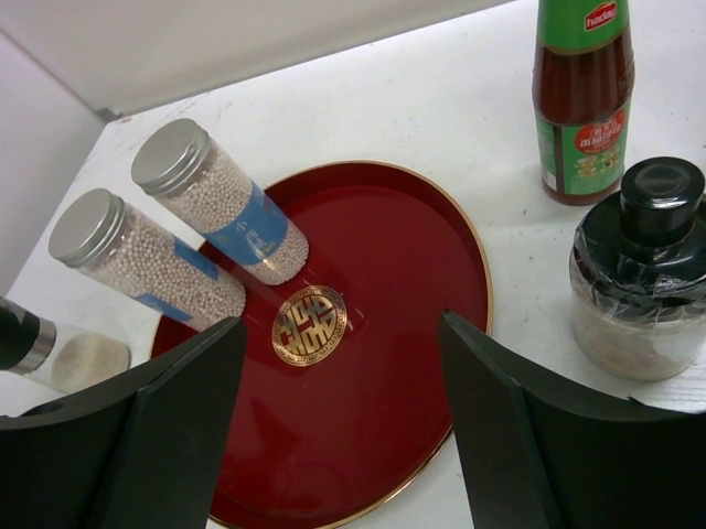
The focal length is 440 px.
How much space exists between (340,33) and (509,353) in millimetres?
568

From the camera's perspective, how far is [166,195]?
0.286 metres

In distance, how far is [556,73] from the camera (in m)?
0.226

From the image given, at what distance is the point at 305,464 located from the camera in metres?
0.301

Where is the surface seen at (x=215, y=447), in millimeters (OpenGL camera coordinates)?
(-38, -49, -118)

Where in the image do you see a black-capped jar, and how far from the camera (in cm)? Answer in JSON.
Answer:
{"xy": [640, 288], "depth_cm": 16.5}

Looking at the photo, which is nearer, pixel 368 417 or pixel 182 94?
pixel 368 417

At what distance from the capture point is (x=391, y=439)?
0.930ft

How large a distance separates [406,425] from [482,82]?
32.0 cm

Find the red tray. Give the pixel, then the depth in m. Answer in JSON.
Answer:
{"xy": [385, 255], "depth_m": 0.358}

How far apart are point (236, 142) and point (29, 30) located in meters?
0.425

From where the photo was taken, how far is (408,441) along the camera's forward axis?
27.8 centimetres

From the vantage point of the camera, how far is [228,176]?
305 millimetres

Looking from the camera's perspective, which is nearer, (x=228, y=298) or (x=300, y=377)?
(x=300, y=377)

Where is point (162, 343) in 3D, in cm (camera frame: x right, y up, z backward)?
(-17.6, -6.9, -39.6)

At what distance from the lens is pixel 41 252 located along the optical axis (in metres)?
0.628

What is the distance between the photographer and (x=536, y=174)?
33.7 centimetres

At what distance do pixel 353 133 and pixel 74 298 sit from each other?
39.6 cm

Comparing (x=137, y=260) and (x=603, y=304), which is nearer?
(x=603, y=304)
